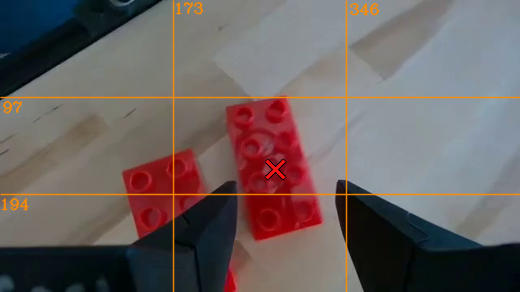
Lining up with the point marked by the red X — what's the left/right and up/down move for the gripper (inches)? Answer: left 0.2 and up 0.2
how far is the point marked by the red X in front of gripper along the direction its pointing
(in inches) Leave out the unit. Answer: 0.5
